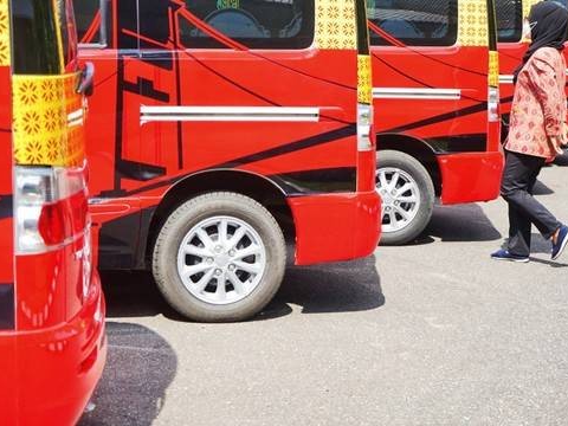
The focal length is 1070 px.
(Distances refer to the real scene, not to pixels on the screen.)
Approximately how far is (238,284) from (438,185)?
313 cm

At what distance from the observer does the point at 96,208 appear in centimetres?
566

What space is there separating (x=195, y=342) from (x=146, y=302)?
94 cm

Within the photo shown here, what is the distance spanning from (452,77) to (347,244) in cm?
279

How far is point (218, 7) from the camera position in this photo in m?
5.73

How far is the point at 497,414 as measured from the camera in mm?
4638

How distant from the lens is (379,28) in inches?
323

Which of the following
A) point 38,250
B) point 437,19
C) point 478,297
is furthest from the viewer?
point 437,19

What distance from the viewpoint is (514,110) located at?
25.7 feet

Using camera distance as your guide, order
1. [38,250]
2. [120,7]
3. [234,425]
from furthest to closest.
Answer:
[120,7], [234,425], [38,250]

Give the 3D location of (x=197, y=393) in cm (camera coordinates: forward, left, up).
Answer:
(484, 39, -82)

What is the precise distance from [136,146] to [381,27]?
3.18 m

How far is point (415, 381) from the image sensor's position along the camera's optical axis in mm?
5066

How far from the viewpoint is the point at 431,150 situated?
8.31m

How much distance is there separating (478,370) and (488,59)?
3.80 meters

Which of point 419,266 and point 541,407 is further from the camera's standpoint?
point 419,266

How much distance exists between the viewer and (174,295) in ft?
19.2

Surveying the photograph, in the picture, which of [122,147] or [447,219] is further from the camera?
[447,219]

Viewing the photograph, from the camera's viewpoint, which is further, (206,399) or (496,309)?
(496,309)

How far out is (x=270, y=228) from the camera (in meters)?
5.84

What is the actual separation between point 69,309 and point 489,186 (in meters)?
5.56

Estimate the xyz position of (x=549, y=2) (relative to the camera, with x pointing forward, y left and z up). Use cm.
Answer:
(776, -194, 153)

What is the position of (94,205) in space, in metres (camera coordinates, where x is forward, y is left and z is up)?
(5.65, 1.00, 0.04)
